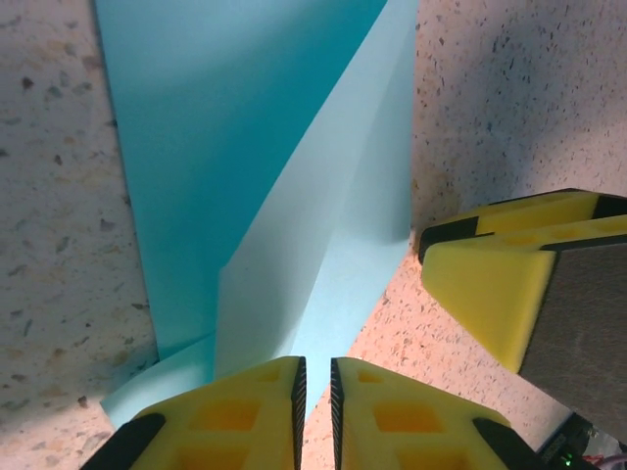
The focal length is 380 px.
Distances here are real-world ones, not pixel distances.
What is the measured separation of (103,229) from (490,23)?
0.154 metres

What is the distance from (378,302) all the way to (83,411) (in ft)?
0.328

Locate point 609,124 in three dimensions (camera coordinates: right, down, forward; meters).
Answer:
(0.196, -0.072, 0.249)

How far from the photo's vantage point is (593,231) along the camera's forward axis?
101 millimetres

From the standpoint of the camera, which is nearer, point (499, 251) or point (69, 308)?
point (69, 308)

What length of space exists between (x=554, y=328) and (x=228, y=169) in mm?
93

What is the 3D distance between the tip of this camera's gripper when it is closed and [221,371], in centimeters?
3.3

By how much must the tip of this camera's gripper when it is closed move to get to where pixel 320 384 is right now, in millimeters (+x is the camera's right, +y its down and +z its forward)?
(1, 21, 47)

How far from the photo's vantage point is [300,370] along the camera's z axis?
0.271 feet

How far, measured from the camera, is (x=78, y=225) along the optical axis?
0.080 m

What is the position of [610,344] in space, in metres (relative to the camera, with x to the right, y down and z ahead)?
(0.074, 0.027, 0.094)

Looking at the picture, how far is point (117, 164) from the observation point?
8.1 cm

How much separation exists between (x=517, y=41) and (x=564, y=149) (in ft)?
0.283

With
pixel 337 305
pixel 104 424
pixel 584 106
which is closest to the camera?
pixel 104 424

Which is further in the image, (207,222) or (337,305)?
(337,305)

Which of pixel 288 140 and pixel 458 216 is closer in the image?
pixel 288 140

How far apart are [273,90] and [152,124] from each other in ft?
0.106

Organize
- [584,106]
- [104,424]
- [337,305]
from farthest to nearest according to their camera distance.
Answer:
[584,106] → [337,305] → [104,424]

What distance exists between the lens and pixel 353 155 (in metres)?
0.121

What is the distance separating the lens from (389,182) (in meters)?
0.134

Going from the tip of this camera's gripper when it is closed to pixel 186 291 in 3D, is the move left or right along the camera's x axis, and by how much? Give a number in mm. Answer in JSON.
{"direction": "left", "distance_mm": 34}

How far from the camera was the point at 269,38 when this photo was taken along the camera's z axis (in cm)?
9.5

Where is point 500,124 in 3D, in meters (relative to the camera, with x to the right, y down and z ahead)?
(0.083, -0.049, 0.168)

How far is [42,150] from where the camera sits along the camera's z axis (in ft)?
0.239

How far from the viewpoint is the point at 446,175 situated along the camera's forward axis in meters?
0.153

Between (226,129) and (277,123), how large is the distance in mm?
15

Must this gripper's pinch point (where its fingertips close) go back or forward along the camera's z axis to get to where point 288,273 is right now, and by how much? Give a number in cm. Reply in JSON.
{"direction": "forward", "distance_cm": 2.3}
